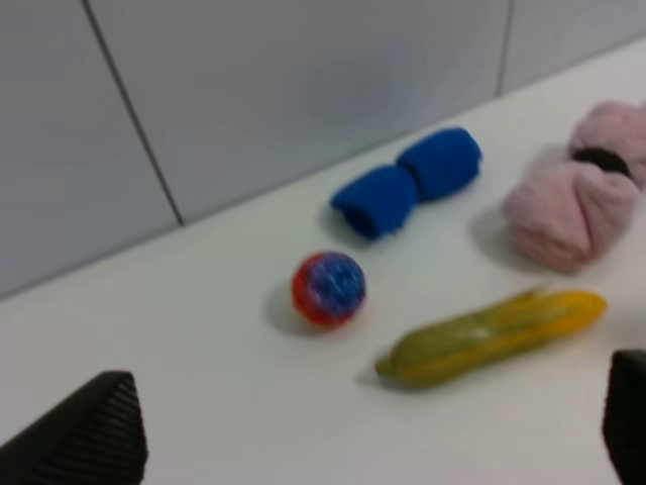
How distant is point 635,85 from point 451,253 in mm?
359

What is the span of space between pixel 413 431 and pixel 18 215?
40.0cm

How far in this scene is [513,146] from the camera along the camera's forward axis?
703 millimetres

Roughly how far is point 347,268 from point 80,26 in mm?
289

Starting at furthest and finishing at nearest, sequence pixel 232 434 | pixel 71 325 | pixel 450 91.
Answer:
pixel 450 91, pixel 71 325, pixel 232 434

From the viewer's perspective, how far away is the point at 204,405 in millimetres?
519

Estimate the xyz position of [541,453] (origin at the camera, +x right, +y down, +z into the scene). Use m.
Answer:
(0.165, 0.161, 0.465)

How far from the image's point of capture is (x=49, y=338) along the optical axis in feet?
1.91

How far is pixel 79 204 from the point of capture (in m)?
0.59

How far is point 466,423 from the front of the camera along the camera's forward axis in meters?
0.49

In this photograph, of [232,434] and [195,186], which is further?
[195,186]

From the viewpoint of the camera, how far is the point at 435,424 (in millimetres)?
488

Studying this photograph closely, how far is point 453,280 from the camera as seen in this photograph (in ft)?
1.91

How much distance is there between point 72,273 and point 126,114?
0.608 feet

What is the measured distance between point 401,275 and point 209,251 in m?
0.20

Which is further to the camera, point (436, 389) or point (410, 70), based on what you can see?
point (410, 70)

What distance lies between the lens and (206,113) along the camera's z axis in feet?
1.94

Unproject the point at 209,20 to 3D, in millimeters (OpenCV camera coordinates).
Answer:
(-97, -188, 535)

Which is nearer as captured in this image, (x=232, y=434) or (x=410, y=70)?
(x=232, y=434)

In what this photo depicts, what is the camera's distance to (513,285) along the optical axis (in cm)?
57.0

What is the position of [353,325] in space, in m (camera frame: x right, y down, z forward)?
(0.029, 0.080, 0.558)

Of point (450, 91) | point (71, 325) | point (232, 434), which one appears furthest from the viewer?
point (450, 91)

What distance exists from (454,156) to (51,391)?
441mm
